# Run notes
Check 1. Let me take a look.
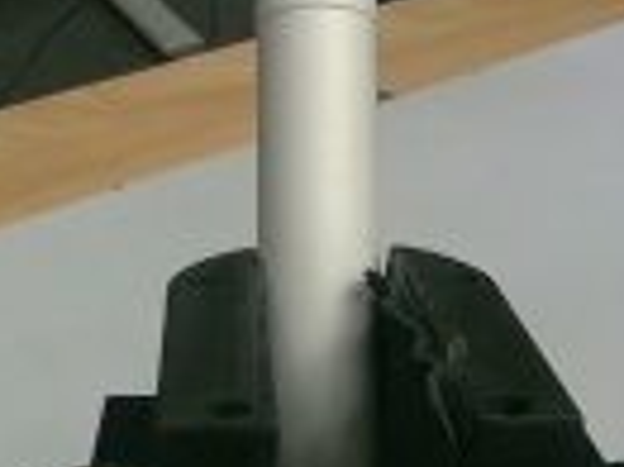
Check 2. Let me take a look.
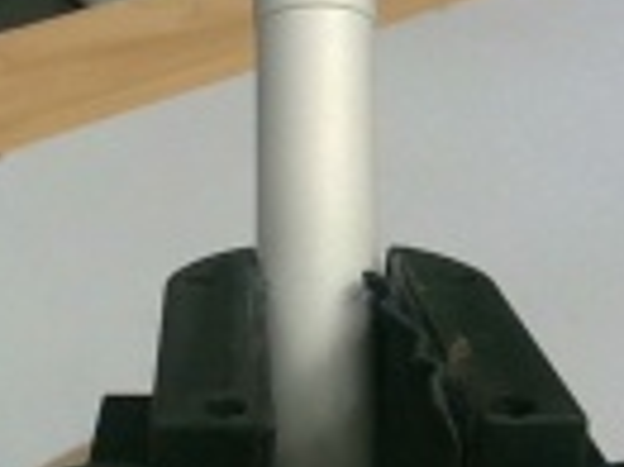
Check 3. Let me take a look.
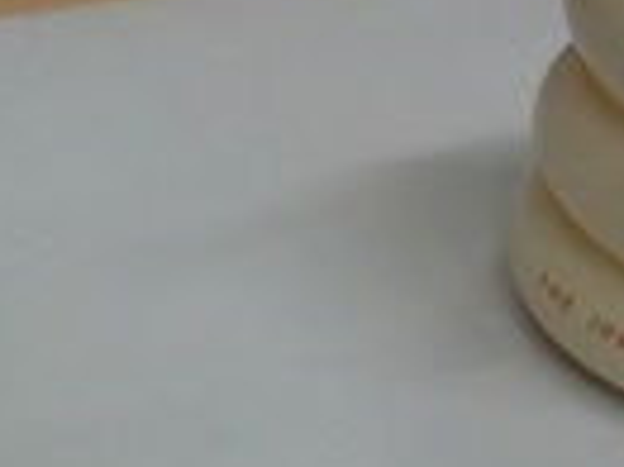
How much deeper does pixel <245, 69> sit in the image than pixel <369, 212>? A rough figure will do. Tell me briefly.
by 62 mm
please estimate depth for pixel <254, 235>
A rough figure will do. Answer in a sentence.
It's 287 mm away.
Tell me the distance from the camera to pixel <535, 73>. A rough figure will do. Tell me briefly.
Close to 371 mm.
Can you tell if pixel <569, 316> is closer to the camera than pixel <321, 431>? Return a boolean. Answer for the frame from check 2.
false
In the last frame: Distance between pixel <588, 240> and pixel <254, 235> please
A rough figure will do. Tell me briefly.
Close to 94 mm.
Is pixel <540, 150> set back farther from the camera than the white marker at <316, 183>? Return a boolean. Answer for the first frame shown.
true
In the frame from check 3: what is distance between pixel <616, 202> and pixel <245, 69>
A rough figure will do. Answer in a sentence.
It's about 173 mm.
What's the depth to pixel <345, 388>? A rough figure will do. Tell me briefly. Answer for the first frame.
About 101 mm from the camera.
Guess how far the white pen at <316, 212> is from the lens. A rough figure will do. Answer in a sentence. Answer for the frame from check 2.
Its depth is about 104 mm.
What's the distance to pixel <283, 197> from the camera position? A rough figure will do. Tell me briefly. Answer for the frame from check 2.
Maybe 105 mm.
